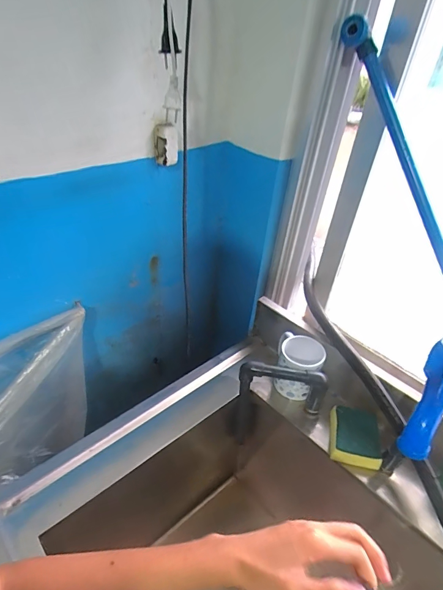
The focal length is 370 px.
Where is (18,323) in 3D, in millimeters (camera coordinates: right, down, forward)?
(-338, 47, 595)

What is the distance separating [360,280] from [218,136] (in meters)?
0.401

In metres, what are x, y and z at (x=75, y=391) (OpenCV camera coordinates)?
(-0.272, 0.180, 0.659)

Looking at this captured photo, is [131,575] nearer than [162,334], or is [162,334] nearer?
[131,575]

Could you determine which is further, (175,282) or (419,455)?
(175,282)

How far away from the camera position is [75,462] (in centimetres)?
54.8

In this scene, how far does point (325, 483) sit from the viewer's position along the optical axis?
2.722ft

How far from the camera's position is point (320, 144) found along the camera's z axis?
2.207 ft

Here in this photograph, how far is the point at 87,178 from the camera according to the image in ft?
1.698

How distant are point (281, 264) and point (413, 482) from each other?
0.454 m

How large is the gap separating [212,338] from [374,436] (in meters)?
0.380

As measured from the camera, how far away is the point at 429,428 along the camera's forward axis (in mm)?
259

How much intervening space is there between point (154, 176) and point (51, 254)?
7.84 inches

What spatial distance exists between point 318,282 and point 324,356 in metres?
0.197

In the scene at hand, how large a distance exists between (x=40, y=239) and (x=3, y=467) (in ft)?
1.325

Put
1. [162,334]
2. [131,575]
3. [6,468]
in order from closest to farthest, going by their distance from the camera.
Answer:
1. [131,575]
2. [6,468]
3. [162,334]

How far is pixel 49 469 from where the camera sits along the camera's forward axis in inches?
21.02

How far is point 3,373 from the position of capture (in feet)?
1.978

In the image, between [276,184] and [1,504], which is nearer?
[1,504]

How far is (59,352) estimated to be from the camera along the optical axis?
619 mm

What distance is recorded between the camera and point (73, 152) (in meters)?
0.498

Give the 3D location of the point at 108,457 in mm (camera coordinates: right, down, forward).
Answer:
(-187, 269, 577)

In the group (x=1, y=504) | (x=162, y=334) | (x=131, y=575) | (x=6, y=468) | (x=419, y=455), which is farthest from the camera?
(x=162, y=334)
